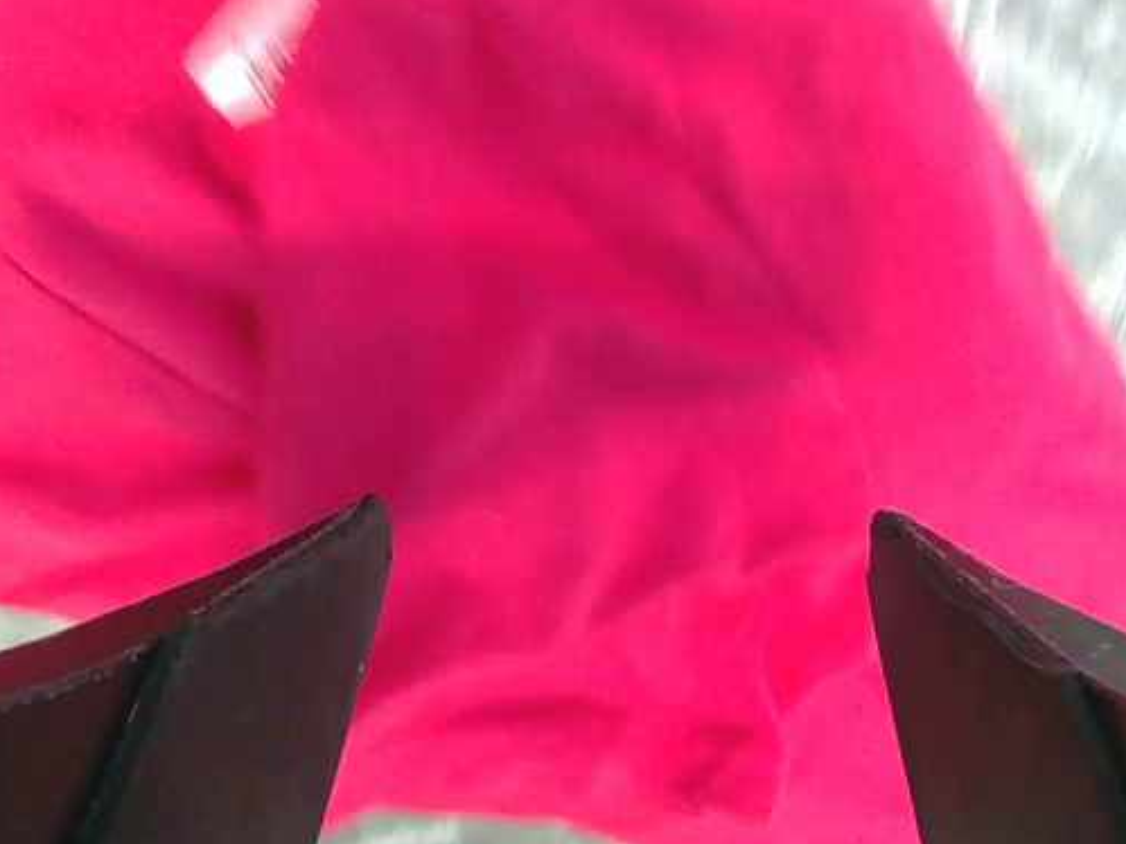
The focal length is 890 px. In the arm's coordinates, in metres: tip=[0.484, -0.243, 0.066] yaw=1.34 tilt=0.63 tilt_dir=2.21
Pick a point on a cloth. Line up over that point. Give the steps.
Cloth: at (619, 328)
Where the gripper would land: (543, 424)
Error right in the image ≈ 0.017 m
Error up in the image ≈ 0.018 m
Image right, in the arm's axes = (cos(yaw), sin(yaw)) = (cos(1.34), sin(1.34)) = (0.229, 0.973)
Image up, in the arm's axes = (-sin(yaw), cos(yaw)) = (-0.973, 0.229)
Move = error right × image right + error up × image up = 0.017 × (0.229, 0.973) + 0.018 × (-0.973, 0.229) = (-0.014, 0.021) m
Target = tip + move = (0.484, -0.243) + (-0.014, 0.021) = (0.470, -0.222) m
Distance to move = √((-0.014)² + 0.021²) = 0.025 m
Lined up to begin with (within 0.02 m)? 0.025 ≥ 0.02, so no
